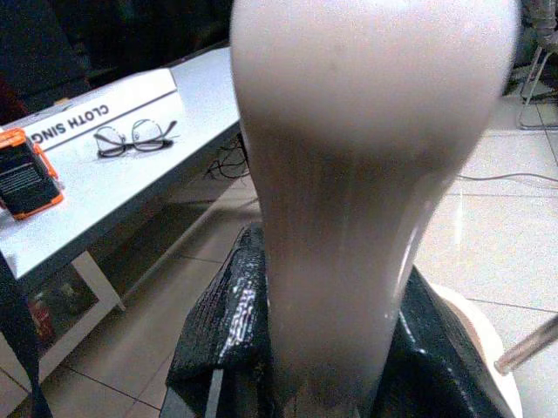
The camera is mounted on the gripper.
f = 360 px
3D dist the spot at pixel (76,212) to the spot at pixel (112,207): 48 mm.
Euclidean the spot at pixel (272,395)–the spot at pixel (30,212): 452 mm.
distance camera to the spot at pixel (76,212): 396 mm.
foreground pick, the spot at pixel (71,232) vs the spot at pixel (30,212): The spot at pixel (71,232).
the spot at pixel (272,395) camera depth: 63 mm.
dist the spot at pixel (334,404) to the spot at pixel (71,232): 367 mm.
